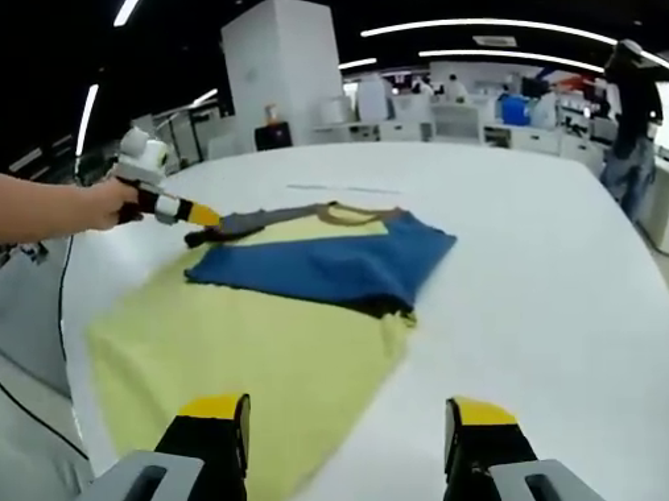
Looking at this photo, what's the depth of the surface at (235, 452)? It's 6.6 cm away.
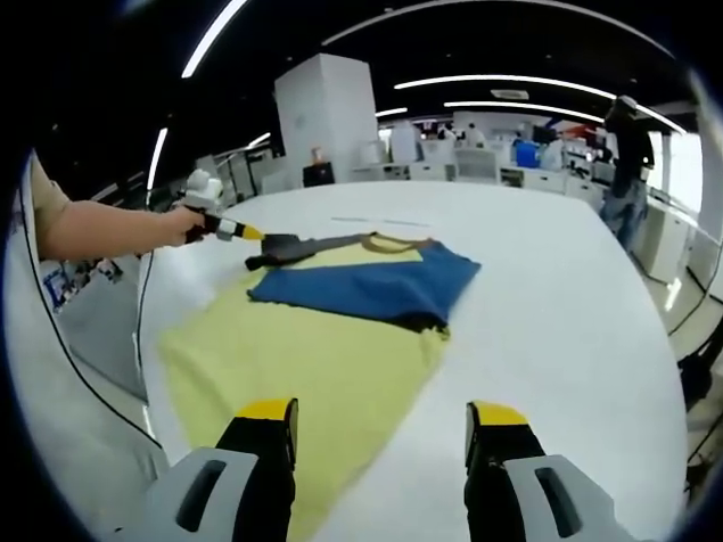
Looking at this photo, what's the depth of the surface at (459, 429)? It's 12.8 cm away.
